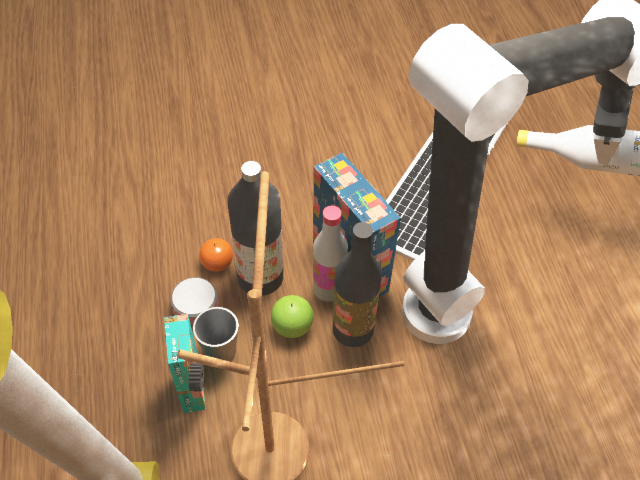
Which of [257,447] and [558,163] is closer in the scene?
[257,447]

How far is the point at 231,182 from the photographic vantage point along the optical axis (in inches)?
62.93

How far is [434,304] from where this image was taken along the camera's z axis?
1.297 metres

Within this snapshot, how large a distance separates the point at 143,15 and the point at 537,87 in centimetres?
124.3

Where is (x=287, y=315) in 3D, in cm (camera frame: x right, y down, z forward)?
(-5.7, 13.1, 133.6)

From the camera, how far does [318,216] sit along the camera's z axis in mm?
1414

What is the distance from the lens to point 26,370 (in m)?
0.643

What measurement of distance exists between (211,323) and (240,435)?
20.0cm

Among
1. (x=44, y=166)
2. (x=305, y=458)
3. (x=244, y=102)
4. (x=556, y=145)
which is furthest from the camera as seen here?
(x=244, y=102)

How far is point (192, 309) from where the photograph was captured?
1.377 metres

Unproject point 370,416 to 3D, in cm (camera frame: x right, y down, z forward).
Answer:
(8.6, 29.9, 130.0)

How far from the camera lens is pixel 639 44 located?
3.547 ft

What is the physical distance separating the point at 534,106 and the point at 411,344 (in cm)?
69.0

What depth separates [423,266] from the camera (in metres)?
1.311

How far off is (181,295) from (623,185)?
93.9 cm

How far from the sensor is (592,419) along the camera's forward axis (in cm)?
130.2

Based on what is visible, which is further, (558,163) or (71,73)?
(71,73)
